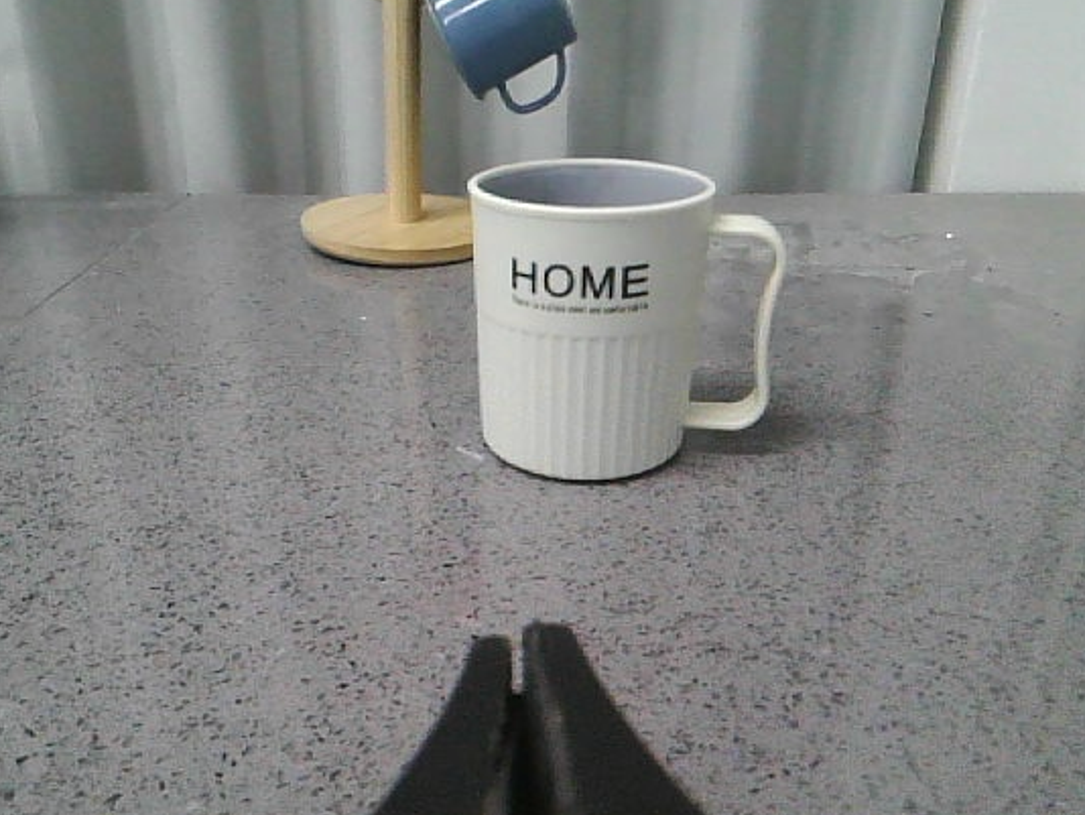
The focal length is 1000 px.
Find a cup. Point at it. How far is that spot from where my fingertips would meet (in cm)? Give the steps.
Where the fingertips would meet: at (531, 706), depth ≈ 11.7 cm
Cup: at (596, 320), depth ≈ 31.9 cm
Forward = object depth − fingertip depth = 31.9 − 11.7 = 20.2 cm
Right of the fingertips ≈ 2.6 cm
Down from the fingertips ≈ -6.8 cm
Total distance = √(forward² + right² + down²) = √(20.2² + 2.6² + (-6.8)²) = 21.5 cm
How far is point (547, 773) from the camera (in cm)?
8.5
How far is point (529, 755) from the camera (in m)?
0.089
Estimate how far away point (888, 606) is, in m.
0.287
